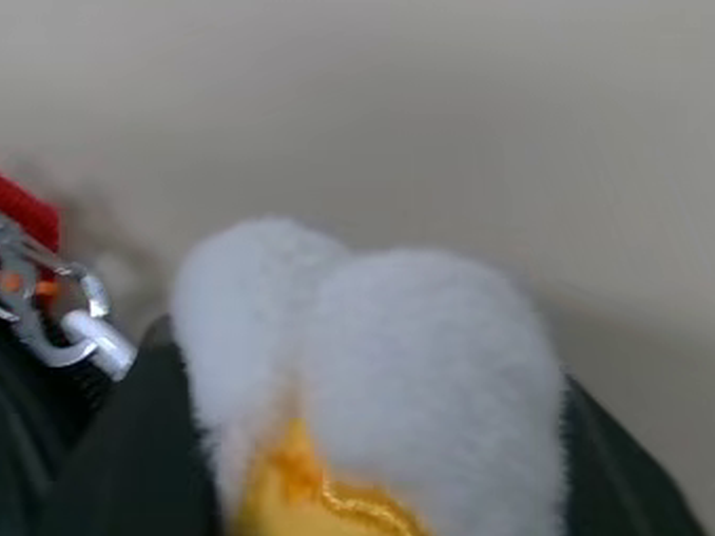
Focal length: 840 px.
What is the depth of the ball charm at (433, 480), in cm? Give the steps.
Physical size ≈ 2.7 cm
Opposite edges: (217, 495), (566, 472)
Apparent size = √((566 - 217)² + (495 - 472)²) = 350 px
Depth = focal length · physical size / apparent size = 840 · 2.7 / 350 = 6.5 cm
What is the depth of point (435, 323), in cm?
6.7
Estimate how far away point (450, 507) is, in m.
0.061
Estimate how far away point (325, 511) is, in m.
0.062
